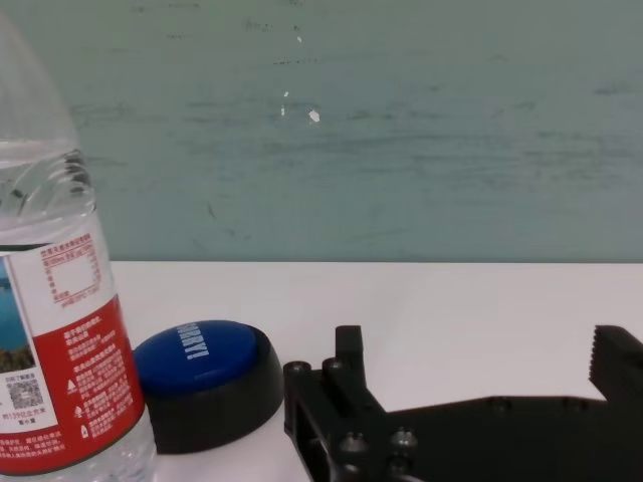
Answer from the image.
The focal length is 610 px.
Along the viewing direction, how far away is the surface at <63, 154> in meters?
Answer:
about 0.215 m
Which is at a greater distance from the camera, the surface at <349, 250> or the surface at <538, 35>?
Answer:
the surface at <349, 250>
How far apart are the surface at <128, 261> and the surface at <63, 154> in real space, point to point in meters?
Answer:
about 0.375 m
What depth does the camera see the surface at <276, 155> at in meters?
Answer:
about 0.501 m
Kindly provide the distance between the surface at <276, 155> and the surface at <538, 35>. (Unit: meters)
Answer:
about 0.215 m
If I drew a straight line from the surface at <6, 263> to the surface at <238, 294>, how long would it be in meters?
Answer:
about 0.275 m
